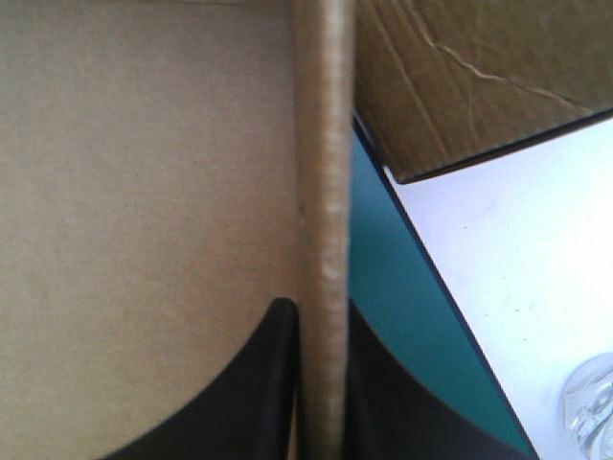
Input: Checking: how far is the spot at (112, 142) from my camera right now (centimetres)?
Output: 17cm
Input: Camera distance of the spot at (517, 229) (centimetres)?
Output: 20cm
Input: Now determine: the spot at (347, 408) or the spot at (88, 95), which is farther from the camera?
Output: The spot at (88, 95)
Input: does the camera sit more than 9cm from the spot at (229, 247)
Output: Yes
Input: Which lies at a shorter distance from the camera: the spot at (336, 327) or the spot at (24, 132)?
Output: The spot at (336, 327)
